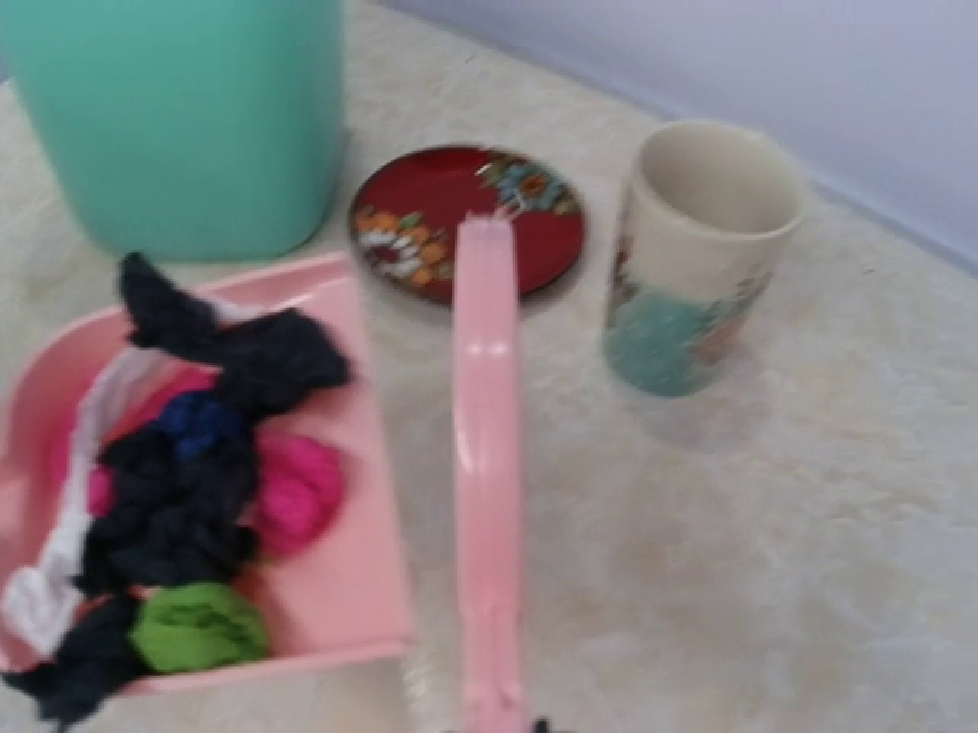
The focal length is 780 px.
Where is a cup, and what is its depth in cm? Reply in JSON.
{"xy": [714, 194], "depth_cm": 41.8}
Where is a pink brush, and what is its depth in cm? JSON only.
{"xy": [486, 304], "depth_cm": 11.8}
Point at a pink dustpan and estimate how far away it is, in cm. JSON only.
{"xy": [333, 603], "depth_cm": 20.8}
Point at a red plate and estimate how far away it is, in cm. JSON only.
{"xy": [413, 205], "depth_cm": 53.9}
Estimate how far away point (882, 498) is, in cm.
41.8
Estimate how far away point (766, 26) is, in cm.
55.6
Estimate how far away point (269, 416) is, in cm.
24.2
